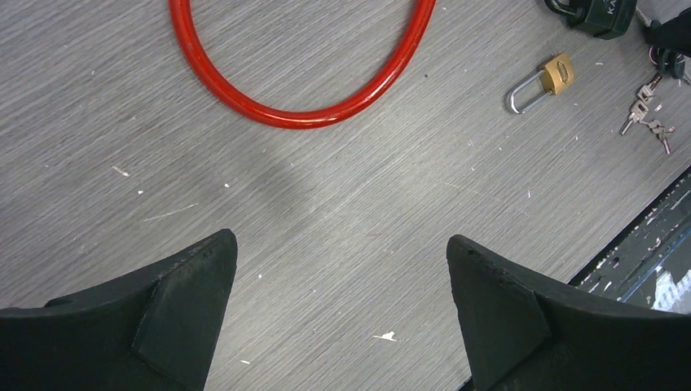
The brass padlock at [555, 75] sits 32 cm from the camera.
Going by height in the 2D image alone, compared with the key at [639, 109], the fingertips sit lower.
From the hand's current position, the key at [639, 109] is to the right.
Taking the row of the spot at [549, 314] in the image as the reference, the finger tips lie above it.
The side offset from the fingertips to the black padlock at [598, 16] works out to 23 cm to the right.
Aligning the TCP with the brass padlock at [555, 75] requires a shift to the right.
